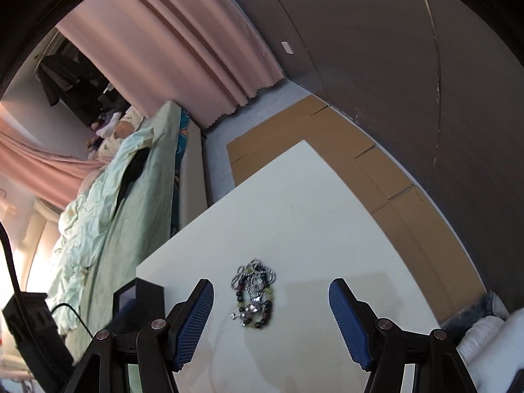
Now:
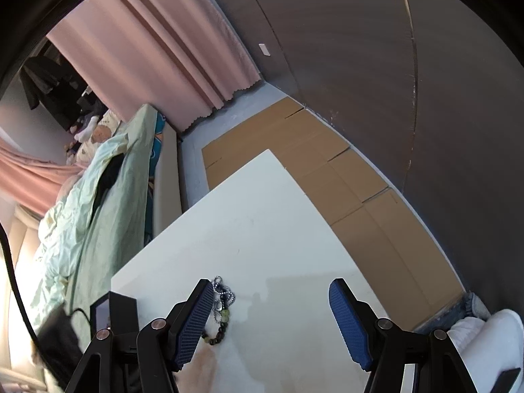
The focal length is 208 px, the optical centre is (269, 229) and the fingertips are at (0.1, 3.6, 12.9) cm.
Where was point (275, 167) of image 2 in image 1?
[312, 157]
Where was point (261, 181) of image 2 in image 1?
[299, 170]
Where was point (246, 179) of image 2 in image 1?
[283, 169]
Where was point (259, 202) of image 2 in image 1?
[297, 190]
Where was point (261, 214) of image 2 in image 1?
[299, 202]
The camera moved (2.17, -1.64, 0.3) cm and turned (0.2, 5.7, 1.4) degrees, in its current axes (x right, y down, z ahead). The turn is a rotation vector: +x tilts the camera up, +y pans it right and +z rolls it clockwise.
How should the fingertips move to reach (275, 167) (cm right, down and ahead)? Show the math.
Same point in image 1: (312, 157)
Lens distortion: too large to triangulate
Depth ≈ 28.1 cm
Right of the camera ≈ 0.8 cm
Down from the camera ≈ -8.7 cm
Offset = (right, down, depth) - fingertips = (0.8, -8.7, 28.1) - (0.1, 3.6, 12.9) = (0.7, -12.3, 15.2) cm
Between the fingers? no
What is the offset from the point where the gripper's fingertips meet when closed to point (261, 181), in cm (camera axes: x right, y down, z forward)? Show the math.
Same point in image 1: (299, 170)
Lens distortion: small
Without the rotation = (299, 170) rotated by (-0.2, -5.7, -1.4) degrees = (277, 171)
Disparity in x = 277 - 261 = 16 px
Pixels from centre = 277 - 269 = 8 px
Depth = (focal length * move right - pixels from centre * move ahead) / disparity = (208 * 2.17 - 8 * 0.3) / 16 = (451.36 - 2.4) / 16 = 448.96 / 16 = 28.1 cm
Right of the camera ≈ -1.2 cm
Down from the camera ≈ -6.6 cm
Offset = (right, down, depth) - fingertips = (-1.2, -6.6, 28.1) - (0.1, 3.6, 12.9) = (-1.3, -10.2, 15.2) cm
Between the fingers? no
